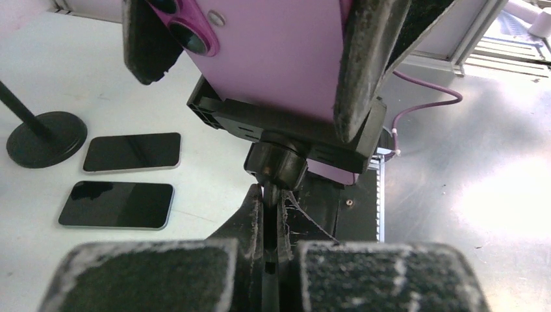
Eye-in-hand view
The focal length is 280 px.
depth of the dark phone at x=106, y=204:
397 millimetres
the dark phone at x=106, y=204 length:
147 millimetres
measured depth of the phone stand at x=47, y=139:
449 millimetres
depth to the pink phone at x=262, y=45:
87 millimetres
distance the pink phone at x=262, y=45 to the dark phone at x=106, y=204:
406 millimetres
